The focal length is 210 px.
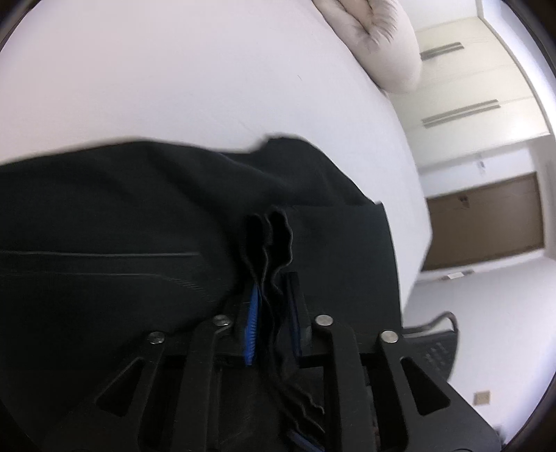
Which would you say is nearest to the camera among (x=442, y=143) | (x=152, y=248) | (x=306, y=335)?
(x=306, y=335)

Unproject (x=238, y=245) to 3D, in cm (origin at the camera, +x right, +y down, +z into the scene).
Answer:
(-2.1, 1.2, 13.2)

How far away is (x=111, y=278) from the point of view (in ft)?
0.289

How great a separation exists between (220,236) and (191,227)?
0.018 meters

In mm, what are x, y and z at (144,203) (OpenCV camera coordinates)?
(-74, -13, 108)

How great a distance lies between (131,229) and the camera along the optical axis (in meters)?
0.102

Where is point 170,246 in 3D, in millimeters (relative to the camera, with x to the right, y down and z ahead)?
(-59, 12, 115)

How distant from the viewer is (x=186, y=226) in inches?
4.78

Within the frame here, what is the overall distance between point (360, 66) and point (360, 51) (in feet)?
0.255

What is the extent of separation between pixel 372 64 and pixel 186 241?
3.568 ft

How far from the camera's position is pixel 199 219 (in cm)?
12.5

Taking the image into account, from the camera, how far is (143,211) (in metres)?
0.108

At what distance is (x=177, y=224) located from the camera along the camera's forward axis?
4.68 inches

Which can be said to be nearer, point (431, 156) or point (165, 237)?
point (165, 237)

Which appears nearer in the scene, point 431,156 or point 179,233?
point 179,233

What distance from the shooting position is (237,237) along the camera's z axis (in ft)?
0.434

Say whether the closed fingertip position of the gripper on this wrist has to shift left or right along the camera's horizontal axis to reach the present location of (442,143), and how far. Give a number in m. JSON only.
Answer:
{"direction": "right", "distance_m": 2.176}

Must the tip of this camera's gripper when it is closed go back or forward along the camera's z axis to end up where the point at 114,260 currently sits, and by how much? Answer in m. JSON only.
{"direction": "back", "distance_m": 0.039}

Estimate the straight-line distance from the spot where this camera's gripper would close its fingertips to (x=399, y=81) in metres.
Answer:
1.308

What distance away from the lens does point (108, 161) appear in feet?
0.312

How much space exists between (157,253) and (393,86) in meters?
1.349

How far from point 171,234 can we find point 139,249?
21 millimetres

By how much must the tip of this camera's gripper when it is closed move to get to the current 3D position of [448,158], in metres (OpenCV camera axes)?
(2.279, -0.924, 1.899)

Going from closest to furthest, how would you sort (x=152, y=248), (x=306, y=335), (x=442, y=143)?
(x=306, y=335)
(x=152, y=248)
(x=442, y=143)

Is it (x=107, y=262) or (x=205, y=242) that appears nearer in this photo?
(x=107, y=262)

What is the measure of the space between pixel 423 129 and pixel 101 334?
310.3 centimetres

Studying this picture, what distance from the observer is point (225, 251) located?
129 millimetres
